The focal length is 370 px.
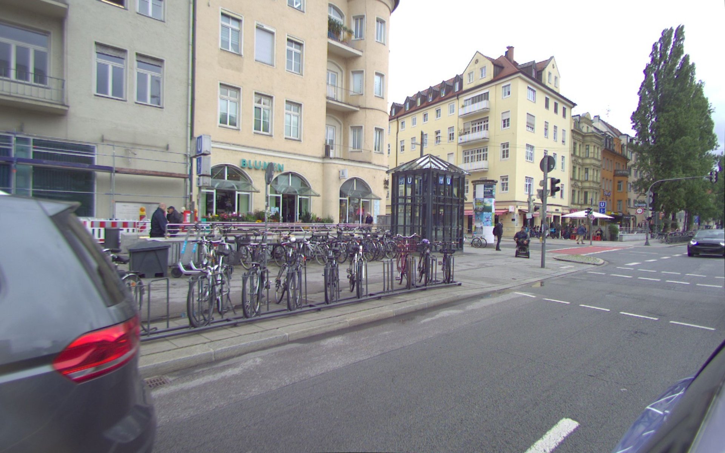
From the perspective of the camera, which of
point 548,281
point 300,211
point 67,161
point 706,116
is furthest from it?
point 706,116

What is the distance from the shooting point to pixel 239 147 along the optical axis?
67.1 feet

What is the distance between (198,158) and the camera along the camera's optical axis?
48.6ft

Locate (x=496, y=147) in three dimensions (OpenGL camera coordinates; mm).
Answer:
(16304, 8403, -44088)

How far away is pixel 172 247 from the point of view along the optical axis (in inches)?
419

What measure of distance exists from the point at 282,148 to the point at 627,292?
719 inches

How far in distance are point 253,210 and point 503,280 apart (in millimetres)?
14932

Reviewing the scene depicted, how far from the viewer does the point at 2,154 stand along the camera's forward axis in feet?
46.6

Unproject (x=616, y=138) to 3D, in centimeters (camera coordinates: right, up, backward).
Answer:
(4576, 1429, -6630)

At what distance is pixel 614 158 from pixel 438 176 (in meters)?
64.9

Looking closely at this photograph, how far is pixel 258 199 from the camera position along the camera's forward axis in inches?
837

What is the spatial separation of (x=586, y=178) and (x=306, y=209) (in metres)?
48.8

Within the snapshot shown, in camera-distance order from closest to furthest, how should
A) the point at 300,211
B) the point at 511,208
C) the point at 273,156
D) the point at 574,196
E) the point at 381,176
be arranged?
the point at 273,156 < the point at 300,211 < the point at 381,176 < the point at 511,208 < the point at 574,196

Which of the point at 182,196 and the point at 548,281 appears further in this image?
the point at 182,196

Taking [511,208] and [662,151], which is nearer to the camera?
[511,208]

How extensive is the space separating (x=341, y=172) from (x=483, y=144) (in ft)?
90.7

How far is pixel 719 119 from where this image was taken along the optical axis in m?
71.2

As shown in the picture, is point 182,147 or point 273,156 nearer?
point 182,147

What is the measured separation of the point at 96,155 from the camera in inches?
635

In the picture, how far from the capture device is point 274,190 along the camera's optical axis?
22477 mm

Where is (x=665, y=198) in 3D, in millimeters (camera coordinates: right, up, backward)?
(43886, 3270, -53361)

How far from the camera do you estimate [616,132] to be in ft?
238

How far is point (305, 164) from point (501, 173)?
28493 mm
